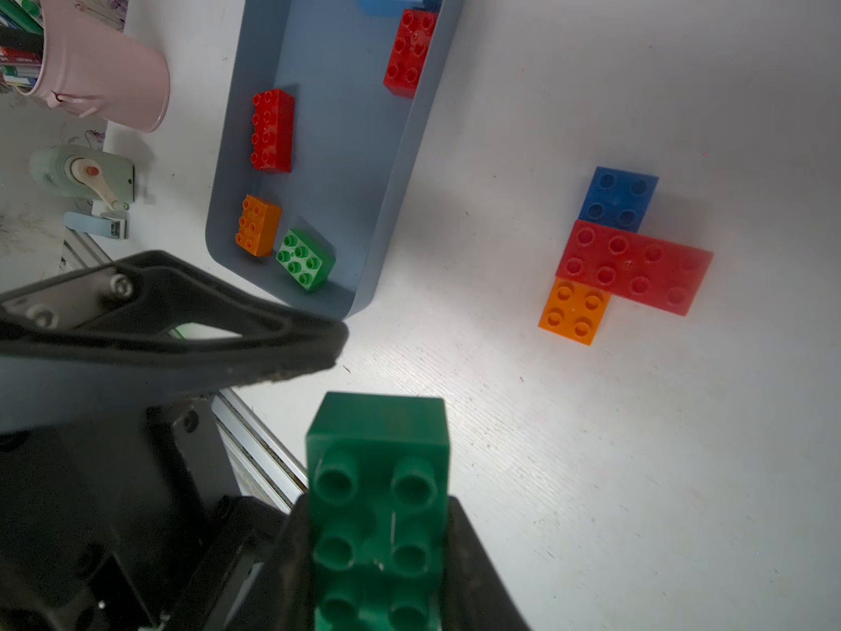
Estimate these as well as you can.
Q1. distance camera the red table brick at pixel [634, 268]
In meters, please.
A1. Close to 0.19 meters.

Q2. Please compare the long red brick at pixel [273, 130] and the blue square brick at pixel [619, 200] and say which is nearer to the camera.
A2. The blue square brick is closer to the camera.

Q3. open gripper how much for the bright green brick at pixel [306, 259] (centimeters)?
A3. About 4 centimeters.

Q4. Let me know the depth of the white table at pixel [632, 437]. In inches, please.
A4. It's roughly 9 inches from the lens.

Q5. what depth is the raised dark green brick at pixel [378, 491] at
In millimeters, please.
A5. I'd estimate 77 millimeters.

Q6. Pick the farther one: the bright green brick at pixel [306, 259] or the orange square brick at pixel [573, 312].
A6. The bright green brick is the more distant one.

